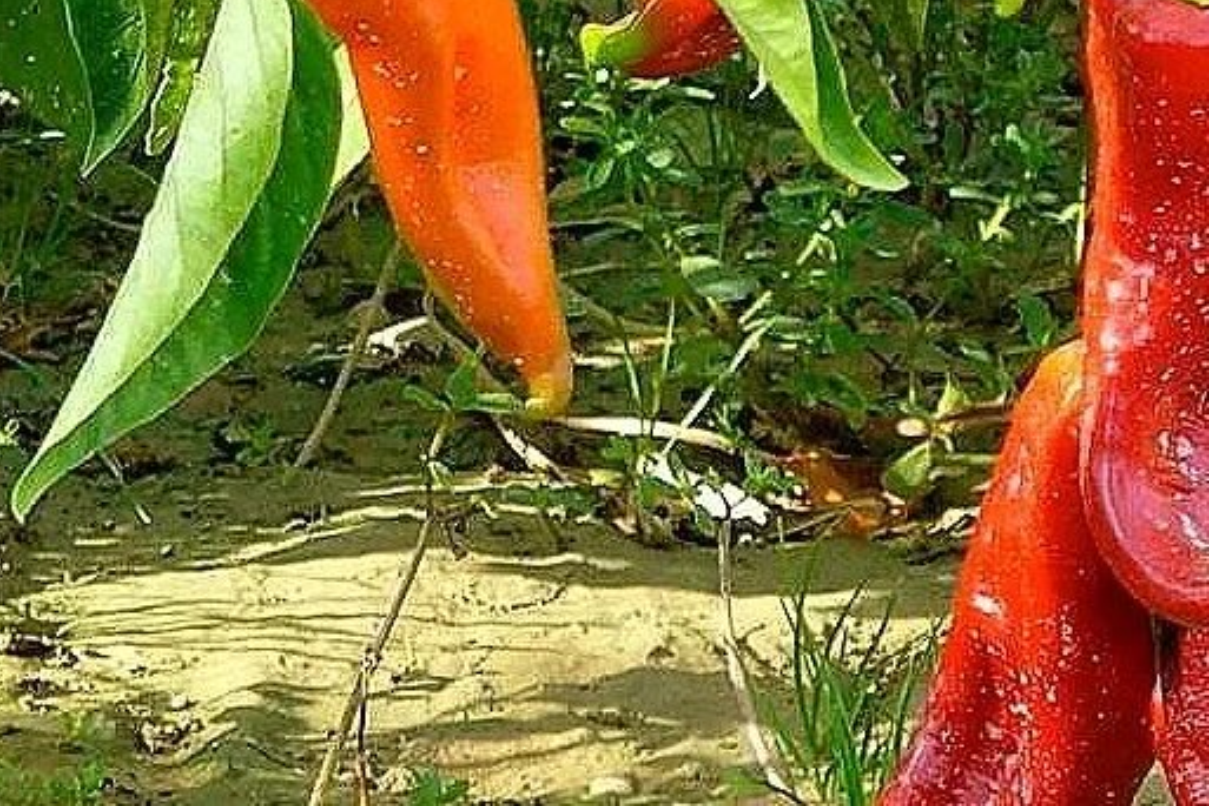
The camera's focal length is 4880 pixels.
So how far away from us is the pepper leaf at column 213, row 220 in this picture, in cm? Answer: 88.6 cm
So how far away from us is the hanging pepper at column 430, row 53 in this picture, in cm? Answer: 95.3 cm
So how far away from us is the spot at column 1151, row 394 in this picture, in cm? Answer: 97.0 cm
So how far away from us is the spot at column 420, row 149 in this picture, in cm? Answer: 95.9 cm
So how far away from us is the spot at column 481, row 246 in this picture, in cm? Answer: 95.7 cm
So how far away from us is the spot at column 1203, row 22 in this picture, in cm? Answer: 94.1 cm
